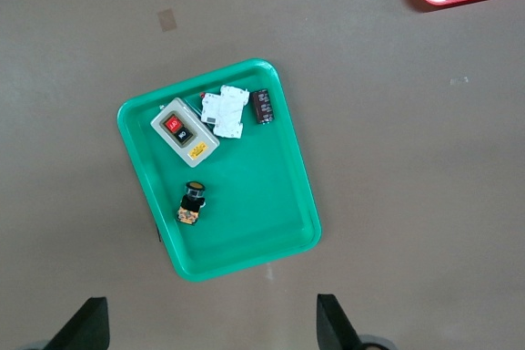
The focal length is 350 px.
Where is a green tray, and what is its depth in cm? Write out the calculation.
Pixel: (258, 217)
Edges: (191, 78), (250, 266)
Apparent size = √((250 - 191)² + (266 - 78)²) = 197 px
True size ≈ 33.7 cm
Distance = focal length · true size / apparent size = 350 · 33.7 / 197 = 59.9 cm
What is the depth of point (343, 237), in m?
0.634
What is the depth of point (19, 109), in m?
0.581
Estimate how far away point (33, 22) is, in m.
0.548
